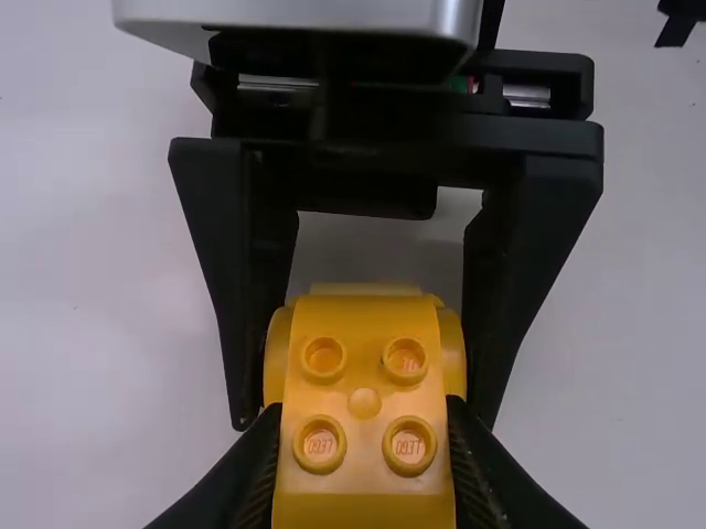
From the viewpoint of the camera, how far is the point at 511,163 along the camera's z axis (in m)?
0.098

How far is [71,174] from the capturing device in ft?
0.643

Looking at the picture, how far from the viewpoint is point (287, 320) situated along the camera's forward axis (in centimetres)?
10.4

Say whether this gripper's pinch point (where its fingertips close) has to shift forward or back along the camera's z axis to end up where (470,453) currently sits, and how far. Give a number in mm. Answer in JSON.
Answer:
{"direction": "back", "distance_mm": 27}

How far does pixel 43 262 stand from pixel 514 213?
0.177 m

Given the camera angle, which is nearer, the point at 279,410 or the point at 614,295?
the point at 279,410

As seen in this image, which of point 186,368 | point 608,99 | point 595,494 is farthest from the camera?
point 608,99

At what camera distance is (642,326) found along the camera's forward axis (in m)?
0.152

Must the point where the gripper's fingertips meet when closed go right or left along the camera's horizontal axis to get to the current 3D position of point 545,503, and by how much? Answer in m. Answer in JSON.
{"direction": "right", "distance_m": 0.023}

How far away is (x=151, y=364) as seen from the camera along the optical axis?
0.146 metres

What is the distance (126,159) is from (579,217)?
0.643 feet

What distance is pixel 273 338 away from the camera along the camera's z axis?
0.100 metres

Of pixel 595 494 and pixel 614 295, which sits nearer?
pixel 595 494

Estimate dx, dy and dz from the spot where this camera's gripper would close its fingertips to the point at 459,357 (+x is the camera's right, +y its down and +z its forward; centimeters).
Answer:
(2.2, -1.4, 0.4)

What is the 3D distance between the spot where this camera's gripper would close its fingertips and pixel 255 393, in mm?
36

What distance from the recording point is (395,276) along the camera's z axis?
165 mm

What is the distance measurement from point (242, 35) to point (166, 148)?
0.542ft

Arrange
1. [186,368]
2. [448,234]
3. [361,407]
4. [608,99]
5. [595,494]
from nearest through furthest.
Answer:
[361,407] < [595,494] < [186,368] < [448,234] < [608,99]

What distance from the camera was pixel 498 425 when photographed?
0.134 meters

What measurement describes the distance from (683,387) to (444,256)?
0.090 meters

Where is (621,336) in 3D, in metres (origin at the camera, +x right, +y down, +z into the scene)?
(0.091, 0.024, 0.150)

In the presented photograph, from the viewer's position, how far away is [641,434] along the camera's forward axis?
13.2cm

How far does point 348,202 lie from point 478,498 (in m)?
0.098

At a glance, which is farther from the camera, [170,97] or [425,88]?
[170,97]

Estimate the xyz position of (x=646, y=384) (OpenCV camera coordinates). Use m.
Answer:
(0.094, 0.038, 0.141)

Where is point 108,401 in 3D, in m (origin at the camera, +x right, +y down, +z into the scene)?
(-0.083, 0.043, 0.139)

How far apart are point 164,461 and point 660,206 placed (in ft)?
0.699
